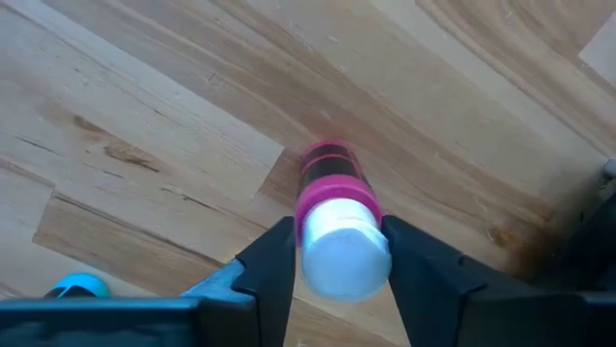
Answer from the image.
point column 207, row 16 camera range (centimetres) = 15.7
the tiny pink white-capped bottle @ column 331, row 208 camera range (centimetres) = 9.9
point column 288, row 75 camera range (centimetres) = 16.9
point column 519, row 253 camera range (centimetres) = 21.9
point column 145, row 90 camera range (centimetres) = 16.6
point column 64, row 137 camera range (centimetres) = 17.1
